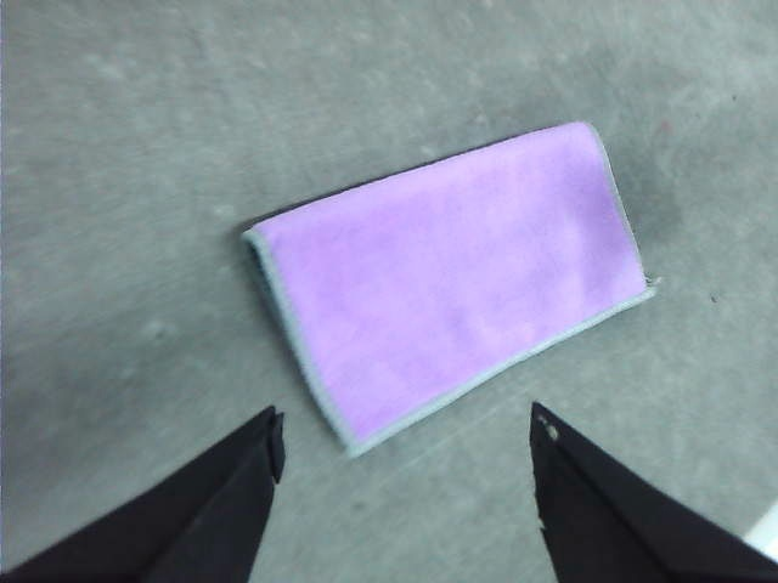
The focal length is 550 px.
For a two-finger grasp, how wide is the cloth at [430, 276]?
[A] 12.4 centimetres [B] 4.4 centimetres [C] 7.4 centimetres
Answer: [A]
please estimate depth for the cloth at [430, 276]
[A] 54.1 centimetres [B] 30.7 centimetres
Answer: [B]
